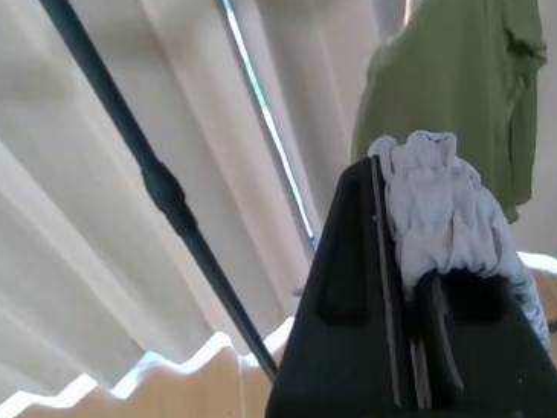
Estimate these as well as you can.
<question>Where along the depth axis is point (545, 150), counting from the camera?
[a] 0.545 m
[b] 1.312 m
[c] 0.846 m
[d] 0.351 m</question>
<answer>[c]</answer>
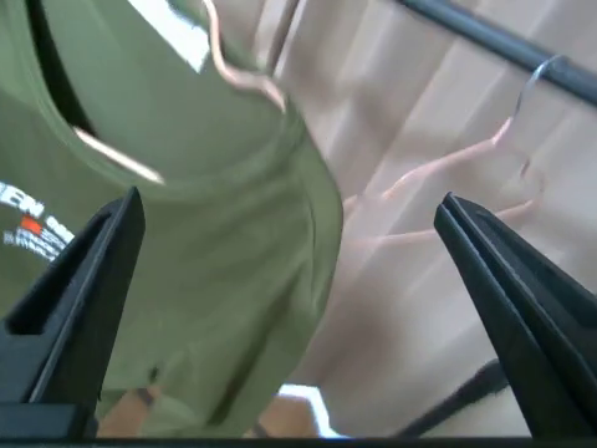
<question>Where along the depth axis is point (355, 215), counting from the camera?
[a] 0.553 m
[b] 0.801 m</question>
<answer>[b]</answer>
